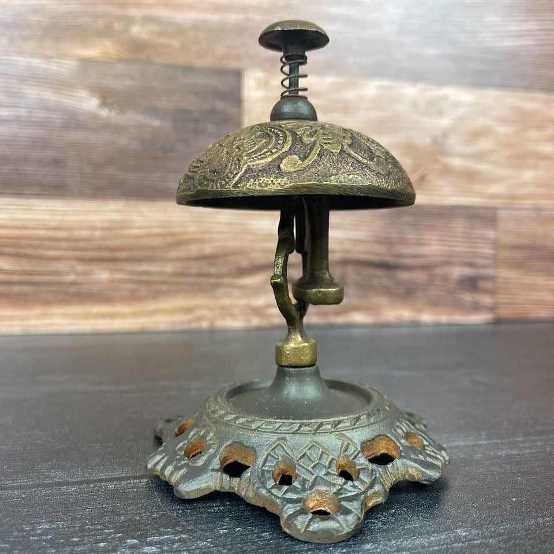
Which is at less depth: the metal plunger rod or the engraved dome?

engraved dome

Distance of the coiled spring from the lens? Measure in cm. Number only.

27.3

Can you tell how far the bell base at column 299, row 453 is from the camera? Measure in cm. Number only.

24.6

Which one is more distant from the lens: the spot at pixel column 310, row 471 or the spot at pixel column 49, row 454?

spot at pixel column 49, row 454

